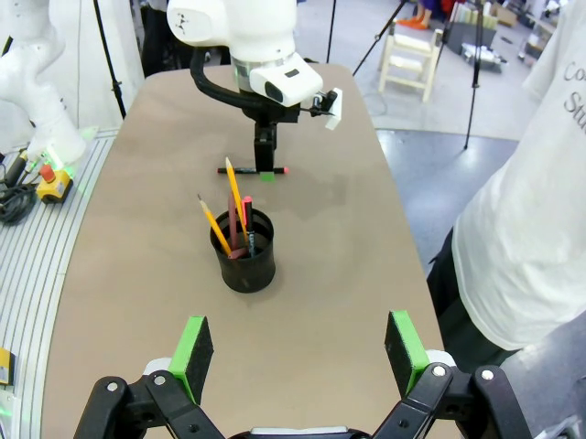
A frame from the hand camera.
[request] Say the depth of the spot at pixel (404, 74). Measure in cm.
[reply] 272.0cm.
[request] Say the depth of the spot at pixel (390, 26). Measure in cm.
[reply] 222.7cm.
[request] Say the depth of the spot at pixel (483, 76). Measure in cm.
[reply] 302.9cm.
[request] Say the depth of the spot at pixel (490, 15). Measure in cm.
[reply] 327.9cm.
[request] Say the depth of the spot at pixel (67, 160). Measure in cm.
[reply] 79.6cm.
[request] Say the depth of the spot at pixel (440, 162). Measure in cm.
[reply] 208.4cm.
